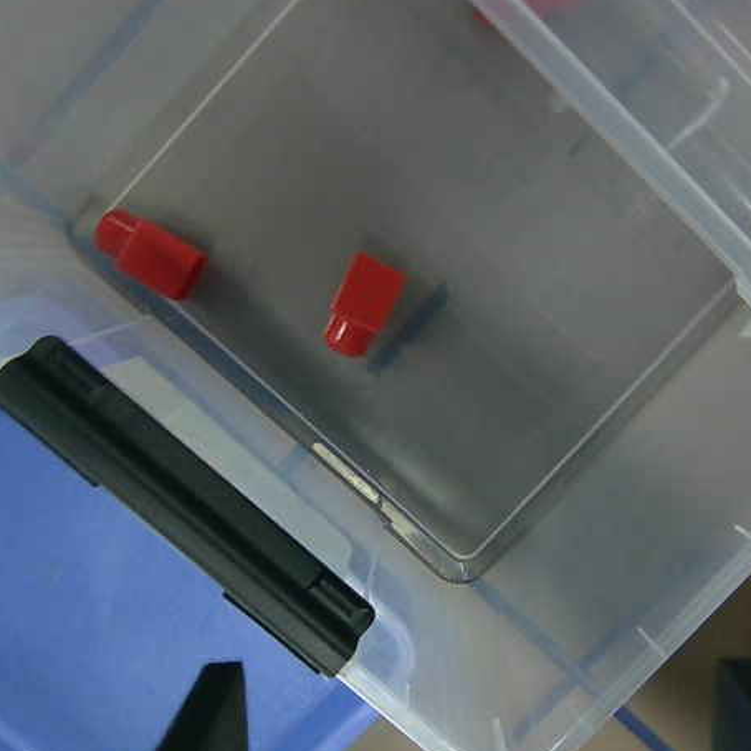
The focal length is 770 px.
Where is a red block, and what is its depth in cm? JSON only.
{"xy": [146, 250], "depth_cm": 42.2}
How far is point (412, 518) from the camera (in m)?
0.486
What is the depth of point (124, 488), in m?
0.302
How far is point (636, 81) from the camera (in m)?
0.297
